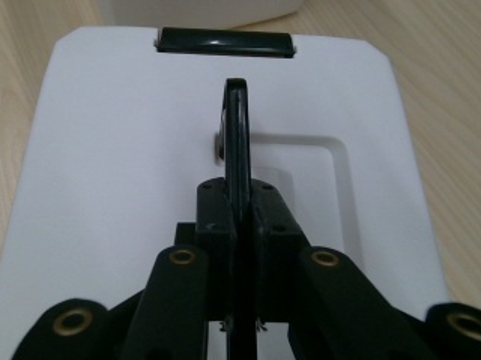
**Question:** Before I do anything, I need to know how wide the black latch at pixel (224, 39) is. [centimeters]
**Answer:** I'd estimate 1.3cm.

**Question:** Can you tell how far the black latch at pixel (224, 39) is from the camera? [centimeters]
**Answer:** Looks like 16.3cm.

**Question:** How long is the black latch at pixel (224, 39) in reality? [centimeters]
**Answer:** I'd say 6.9cm.

